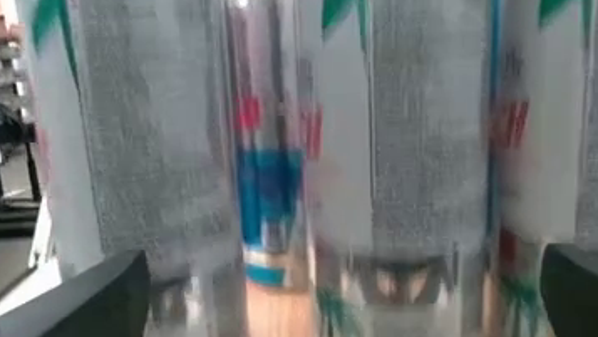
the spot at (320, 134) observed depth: 156 mm.
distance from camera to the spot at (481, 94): 150 mm.
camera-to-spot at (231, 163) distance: 164 mm.
